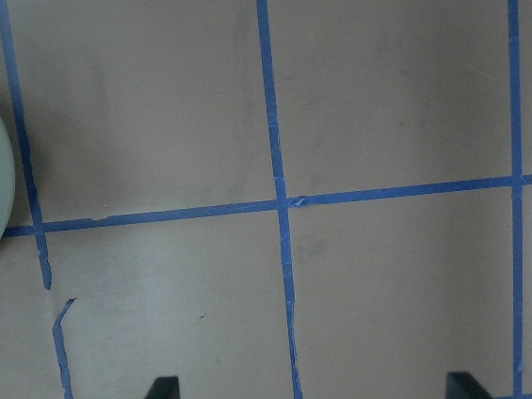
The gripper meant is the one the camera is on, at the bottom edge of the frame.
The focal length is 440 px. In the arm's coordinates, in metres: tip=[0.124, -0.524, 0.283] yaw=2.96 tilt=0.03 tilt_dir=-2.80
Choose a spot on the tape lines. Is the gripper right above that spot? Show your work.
Tape lines: pixel (288, 283)
Going straight down, the gripper lands at: (286, 259)
Offset right in the picture ≈ 0.002 m
Offset up in the picture ≈ -0.026 m
Picture right, in the arm's axes = (cos(yaw), sin(yaw)) = (cos(2.96), sin(2.96)) = (-0.984, 0.181)
Picture up, in the arm's axes = (-sin(yaw), cos(yaw)) = (-0.181, -0.984)
Move = offset right × picture right + offset up × picture up = 0.002 × (-0.984, 0.181) + (-0.026) × (-0.181, -0.984) = (0.003, 0.026) m
New position = tip + move = (0.124, -0.524) + (0.003, 0.026) = (0.127, -0.498) m
Distance to move = √(0.003² + 0.026²) = 0.026 m
Lined up (within 0.02 m)? 0.026 ≥ 0.02, so no
